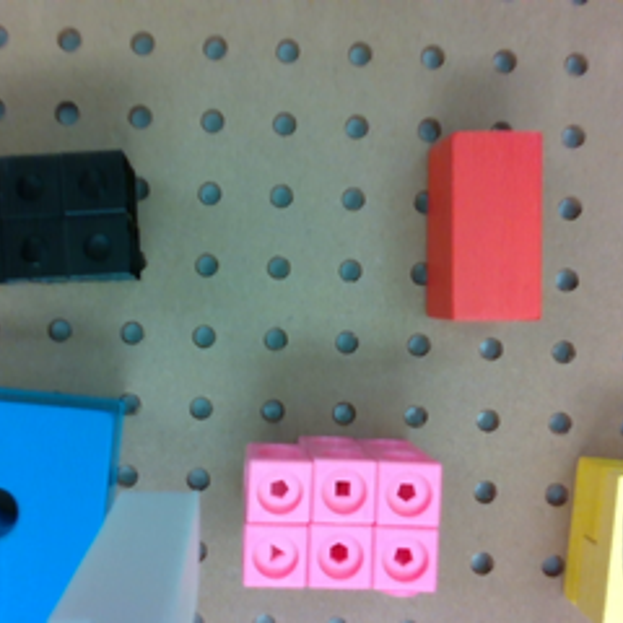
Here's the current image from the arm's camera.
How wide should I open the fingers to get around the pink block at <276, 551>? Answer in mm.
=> 19mm
